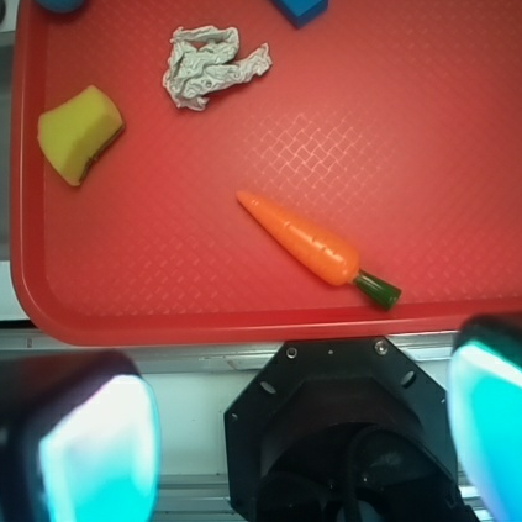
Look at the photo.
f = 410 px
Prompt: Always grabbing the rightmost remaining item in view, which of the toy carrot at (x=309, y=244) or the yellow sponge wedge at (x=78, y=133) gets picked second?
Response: The yellow sponge wedge

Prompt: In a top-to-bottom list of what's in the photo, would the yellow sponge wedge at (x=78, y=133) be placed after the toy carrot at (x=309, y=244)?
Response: No

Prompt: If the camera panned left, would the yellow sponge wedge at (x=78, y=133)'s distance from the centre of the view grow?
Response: No

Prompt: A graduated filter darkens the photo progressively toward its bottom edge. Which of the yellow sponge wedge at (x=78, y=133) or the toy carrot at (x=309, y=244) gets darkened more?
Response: The toy carrot

